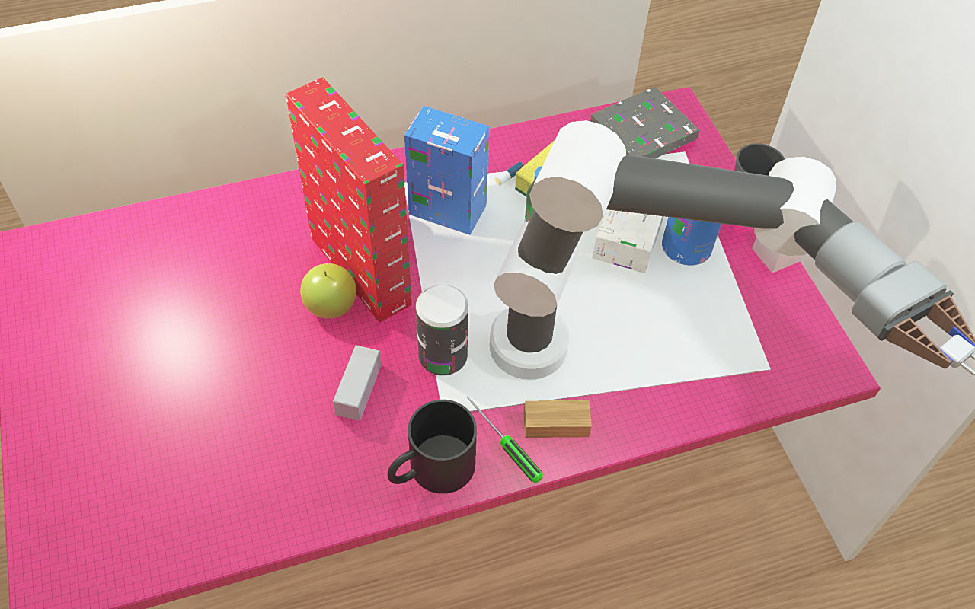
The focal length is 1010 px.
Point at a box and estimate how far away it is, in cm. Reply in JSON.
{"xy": [647, 124], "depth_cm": 159.7}
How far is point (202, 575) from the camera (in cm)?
117.6
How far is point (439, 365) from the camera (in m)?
1.315
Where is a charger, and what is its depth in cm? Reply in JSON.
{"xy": [959, 352], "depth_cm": 106.9}
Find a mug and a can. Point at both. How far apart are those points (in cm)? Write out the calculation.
Mug: pixel (439, 440), depth ≈ 128.3 cm
Can: pixel (442, 330), depth ≈ 124.8 cm
Gap in the image plane ≈ 14.2 cm
Depth gap = 128.3 − 124.8 = 3.5 cm
Total distance = √(gap in the image plane² + depth gap²) = √(14.2² + 3.5²) = 14.6 cm
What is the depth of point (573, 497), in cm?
207.5
